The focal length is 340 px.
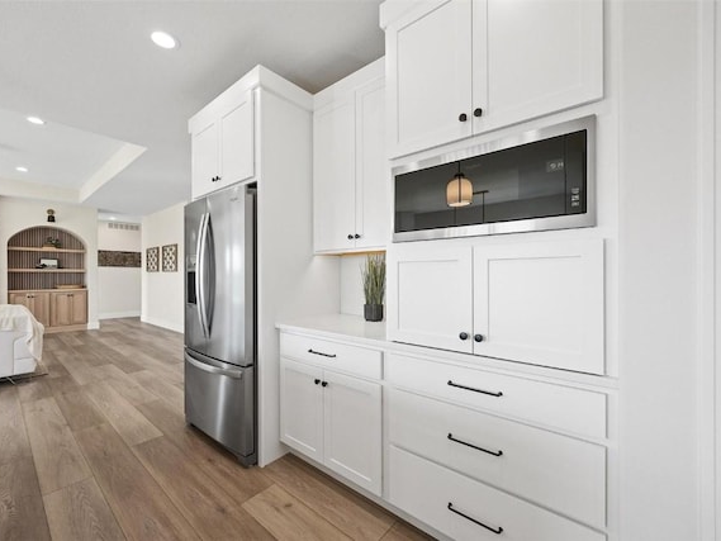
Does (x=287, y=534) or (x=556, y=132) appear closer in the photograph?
(x=556, y=132)

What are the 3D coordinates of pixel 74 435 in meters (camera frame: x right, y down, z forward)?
(-2.13, 1.22, 2.41)

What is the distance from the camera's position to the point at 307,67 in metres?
2.39

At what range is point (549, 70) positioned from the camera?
1236mm

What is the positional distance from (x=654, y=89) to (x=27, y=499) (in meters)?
3.27

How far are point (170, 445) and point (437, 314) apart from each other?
2124mm

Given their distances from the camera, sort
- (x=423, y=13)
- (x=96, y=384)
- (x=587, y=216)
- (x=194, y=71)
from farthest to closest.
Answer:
(x=96, y=384) → (x=194, y=71) → (x=423, y=13) → (x=587, y=216)

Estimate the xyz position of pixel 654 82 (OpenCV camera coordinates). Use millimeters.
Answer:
(885, -566, 1063)

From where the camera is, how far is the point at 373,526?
164 cm

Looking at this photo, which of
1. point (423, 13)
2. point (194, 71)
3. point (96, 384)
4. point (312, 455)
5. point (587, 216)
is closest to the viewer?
point (587, 216)

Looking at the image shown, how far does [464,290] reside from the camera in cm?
143

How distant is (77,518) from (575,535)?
86.1 inches

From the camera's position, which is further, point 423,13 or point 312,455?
point 312,455

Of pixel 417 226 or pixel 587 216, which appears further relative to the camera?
pixel 417 226

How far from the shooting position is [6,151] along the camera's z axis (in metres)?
4.29

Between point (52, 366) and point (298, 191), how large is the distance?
4.36 meters

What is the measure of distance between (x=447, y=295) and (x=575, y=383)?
0.54 meters

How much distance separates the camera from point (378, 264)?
2.33 metres

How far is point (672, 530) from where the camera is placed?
1046 mm

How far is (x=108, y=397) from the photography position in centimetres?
315

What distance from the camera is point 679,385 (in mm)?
1034

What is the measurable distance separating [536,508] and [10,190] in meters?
8.45

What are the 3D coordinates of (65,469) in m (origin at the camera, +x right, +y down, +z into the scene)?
(-1.82, 1.22, 1.99)
